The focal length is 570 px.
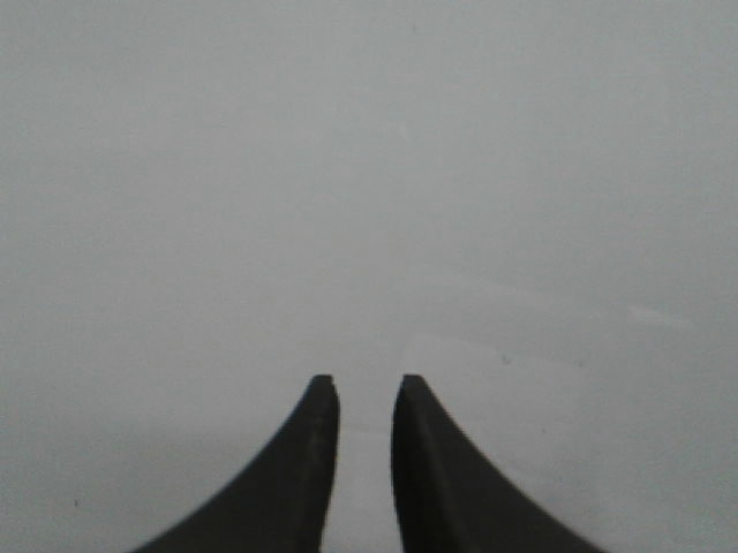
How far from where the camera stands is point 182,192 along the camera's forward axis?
9.46 inches

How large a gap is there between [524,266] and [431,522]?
0.586 ft

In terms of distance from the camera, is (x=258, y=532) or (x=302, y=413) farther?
(x=302, y=413)

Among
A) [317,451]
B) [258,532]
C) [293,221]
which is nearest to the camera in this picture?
[258,532]

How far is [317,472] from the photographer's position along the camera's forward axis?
3.12 inches

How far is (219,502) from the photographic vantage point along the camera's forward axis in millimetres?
70

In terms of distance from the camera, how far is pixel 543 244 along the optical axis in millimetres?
238

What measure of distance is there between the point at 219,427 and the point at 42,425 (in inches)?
3.00

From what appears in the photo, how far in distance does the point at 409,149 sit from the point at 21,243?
0.168 metres

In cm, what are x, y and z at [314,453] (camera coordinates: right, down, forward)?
(-0.8, 2.9, 8.3)

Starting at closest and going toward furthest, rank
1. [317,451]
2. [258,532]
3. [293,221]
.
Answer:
[258,532] < [317,451] < [293,221]

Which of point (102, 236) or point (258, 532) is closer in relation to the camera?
point (258, 532)

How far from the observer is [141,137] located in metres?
0.246

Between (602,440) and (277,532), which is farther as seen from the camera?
(602,440)

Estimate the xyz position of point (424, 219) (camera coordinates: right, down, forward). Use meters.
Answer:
(0.023, -0.014, 0.237)

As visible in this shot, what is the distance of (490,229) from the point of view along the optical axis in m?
0.238

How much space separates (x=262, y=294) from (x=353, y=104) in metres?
0.090

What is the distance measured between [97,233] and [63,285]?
0.026m

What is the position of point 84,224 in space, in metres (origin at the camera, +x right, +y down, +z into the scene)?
(-0.120, -0.012, 0.241)

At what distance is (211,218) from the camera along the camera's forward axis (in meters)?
0.239

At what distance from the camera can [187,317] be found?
0.792 ft

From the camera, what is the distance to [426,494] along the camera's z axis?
0.254 feet

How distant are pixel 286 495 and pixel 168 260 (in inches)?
7.30
